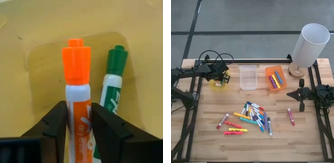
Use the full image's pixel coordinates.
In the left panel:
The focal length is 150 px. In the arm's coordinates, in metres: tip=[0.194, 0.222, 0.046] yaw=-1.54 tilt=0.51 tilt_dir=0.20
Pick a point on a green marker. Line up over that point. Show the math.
Green marker: pixel (113, 86)
Where the gripper would land: (80, 108)
Offset right in the picture ≈ 0.030 m
Offset up in the picture ≈ 0.019 m
Picture right, in the arm's axes = (cos(yaw), sin(yaw)) = (cos(-1.54), sin(-1.54)) = (0.031, -1.000)
Picture up, in the arm's axes = (-sin(yaw), cos(yaw)) = (1.000, 0.031)
Move = offset right × picture right + offset up × picture up = 0.030 × (0.031, -1.000) + 0.019 × (1.000, 0.031) = (0.020, -0.029) m
Target = tip + move = (0.194, 0.222) + (0.020, -0.029) = (0.214, 0.193) m
Distance to move = √(0.020² + (-0.029)²) = 0.035 m
Lined up before the move (within 0.02 m)? 0.035 ≥ 0.02, so no
